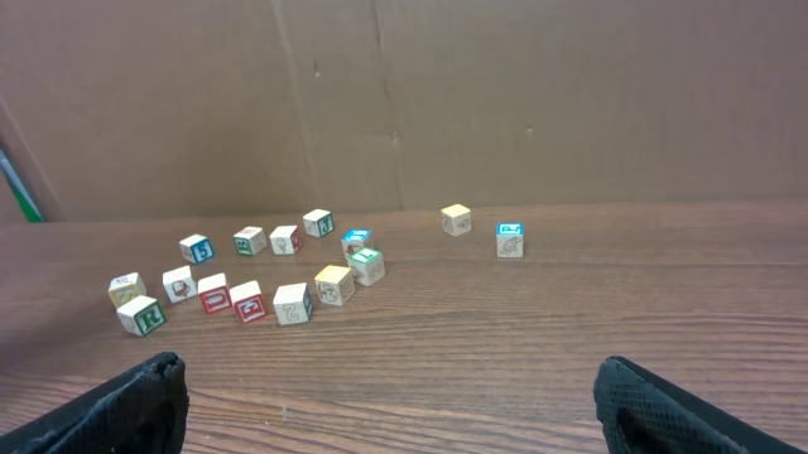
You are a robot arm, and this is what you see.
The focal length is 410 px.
After turning the image 90 degrees clockwise, is the numbered cube near (293, 298) above or below the lettered cube near (509, 231)?
Above.
Seen from the camera, does reaching the numbered cube near (293, 298) from its right put the hand between the lettered cube near (509, 231) and the numbered cube near (293, 298)?
Yes.
